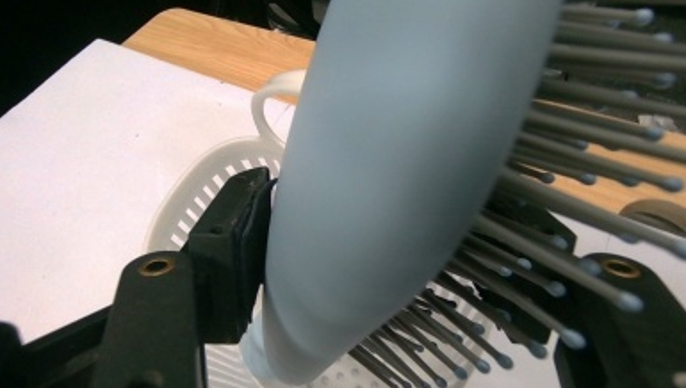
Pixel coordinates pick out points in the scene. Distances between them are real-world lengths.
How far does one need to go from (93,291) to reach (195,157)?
0.118 metres

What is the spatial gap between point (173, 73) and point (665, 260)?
0.403m

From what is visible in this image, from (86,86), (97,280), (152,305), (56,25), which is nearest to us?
(152,305)

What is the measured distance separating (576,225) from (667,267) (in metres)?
0.046

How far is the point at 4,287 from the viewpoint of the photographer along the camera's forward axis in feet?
0.869

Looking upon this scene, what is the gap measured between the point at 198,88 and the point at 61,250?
0.571ft

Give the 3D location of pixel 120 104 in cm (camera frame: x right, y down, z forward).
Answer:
(-21.0, -8.5, 35.6)

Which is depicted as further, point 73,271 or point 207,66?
point 207,66

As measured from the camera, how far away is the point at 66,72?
1.306ft

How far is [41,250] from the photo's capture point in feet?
0.912

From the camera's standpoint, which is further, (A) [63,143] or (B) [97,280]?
(A) [63,143]

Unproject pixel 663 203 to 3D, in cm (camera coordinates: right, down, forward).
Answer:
(20.4, 0.6, 25.1)

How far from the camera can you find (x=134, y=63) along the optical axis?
389 millimetres

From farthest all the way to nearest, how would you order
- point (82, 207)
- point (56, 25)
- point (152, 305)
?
point (56, 25) > point (82, 207) > point (152, 305)

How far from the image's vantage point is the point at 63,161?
1.069 ft

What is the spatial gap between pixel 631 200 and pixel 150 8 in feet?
4.369

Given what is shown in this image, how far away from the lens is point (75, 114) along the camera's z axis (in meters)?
0.357

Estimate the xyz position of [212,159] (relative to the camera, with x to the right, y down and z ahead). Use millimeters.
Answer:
(-61, -16, 180)

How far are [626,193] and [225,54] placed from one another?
14.89 inches

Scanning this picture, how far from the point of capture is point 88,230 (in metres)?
0.281

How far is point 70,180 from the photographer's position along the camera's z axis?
31.1 cm

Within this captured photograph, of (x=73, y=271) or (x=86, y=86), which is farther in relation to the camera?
(x=86, y=86)

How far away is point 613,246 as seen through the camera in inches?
8.74
